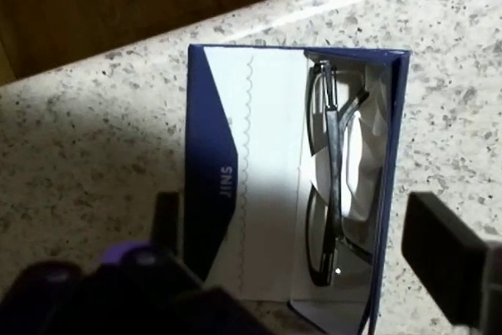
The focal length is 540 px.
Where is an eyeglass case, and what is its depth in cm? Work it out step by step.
Location: (241, 251)
Edge pixels: (288, 302), (299, 48)
Span in pixels = √((299 − 288)² + (302 − 48)²) = 254 px
Actual span ≈ 16.6 cm
Depth = focal length × actual span / span in pixels = 540 × 16.6 / 254 = 35.3 cm
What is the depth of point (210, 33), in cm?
32.2
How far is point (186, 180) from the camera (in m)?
0.342
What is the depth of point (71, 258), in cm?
36.9
